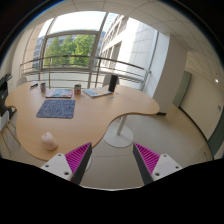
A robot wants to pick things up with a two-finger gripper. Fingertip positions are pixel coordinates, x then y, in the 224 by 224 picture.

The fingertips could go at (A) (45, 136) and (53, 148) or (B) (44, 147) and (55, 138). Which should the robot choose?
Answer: B

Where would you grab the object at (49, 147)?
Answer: [[43, 147], [54, 137]]

